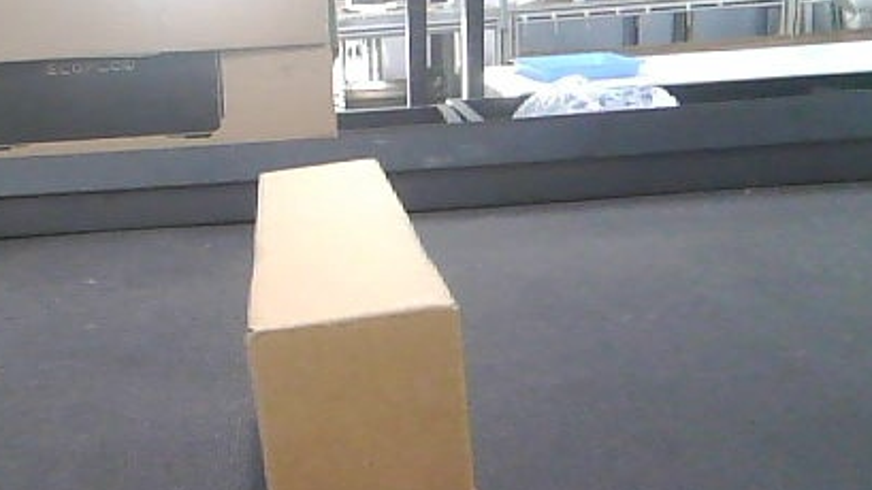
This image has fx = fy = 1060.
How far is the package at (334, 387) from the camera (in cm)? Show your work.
Actual span ≈ 5.3 cm
Endpoints: (257, 396), (462, 373)
Span in pixels = √((462 - 257)² + (396 - 373)²) = 206 px
Depth = focal length × actual span / span in pixels = 1060 × 5.3 / 206 = 27.3 cm
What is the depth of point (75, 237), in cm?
100.2
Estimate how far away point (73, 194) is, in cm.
99.9
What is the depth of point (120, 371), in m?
0.659
